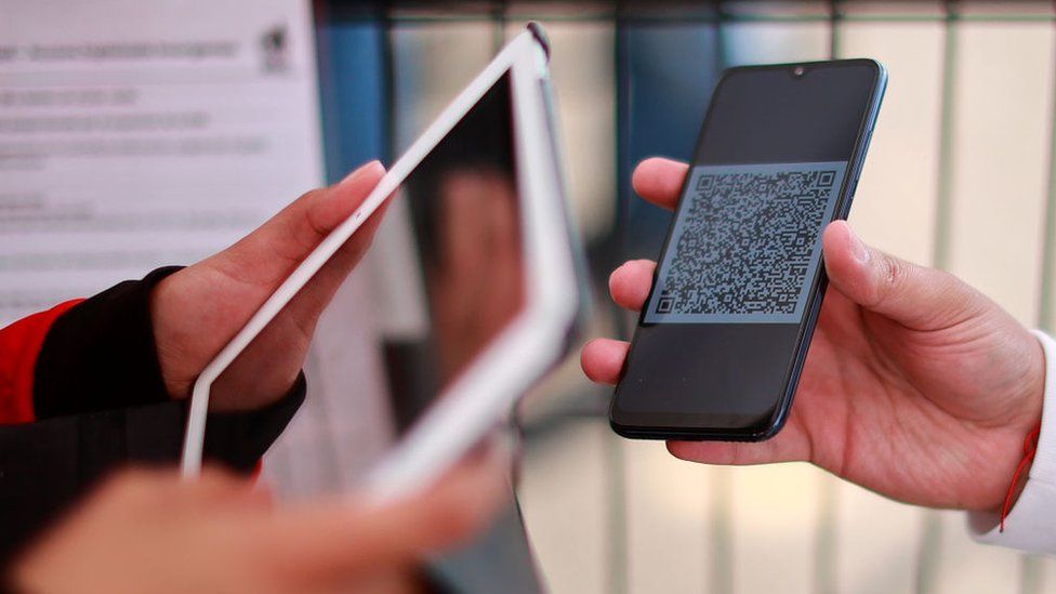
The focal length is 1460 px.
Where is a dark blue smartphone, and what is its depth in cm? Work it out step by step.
Position in the image: (749, 251)
Endpoints: (677, 436), (820, 63)
Size in the image = √((820 - 677)² + (436 - 63)²) = 399 px
Real size ≈ 16.1 cm
Depth = focal length × real size / size in the image = 1460 × 16.1 / 399 = 58.9 cm
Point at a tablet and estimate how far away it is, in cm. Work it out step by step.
Position in the image: (461, 271)
Endpoints: (367, 488), (542, 34)
Size in the image = √((542 - 367)² + (488 - 34)²) = 487 px
Real size ≈ 16.0 cm
Depth = focal length × real size / size in the image = 1460 × 16.0 / 487 = 48.0 cm
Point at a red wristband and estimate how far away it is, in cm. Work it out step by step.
Position in the image: (1019, 470)
Endpoints: (999, 530), (1039, 423)
Size in the image = √((1039 - 999)² + (530 - 423)²) = 114 px
Real size ≈ 4.9 cm
Depth = focal length × real size / size in the image = 1460 × 4.9 / 114 = 62.8 cm
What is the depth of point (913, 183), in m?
0.831
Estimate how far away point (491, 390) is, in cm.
42.0
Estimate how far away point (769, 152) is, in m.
0.610
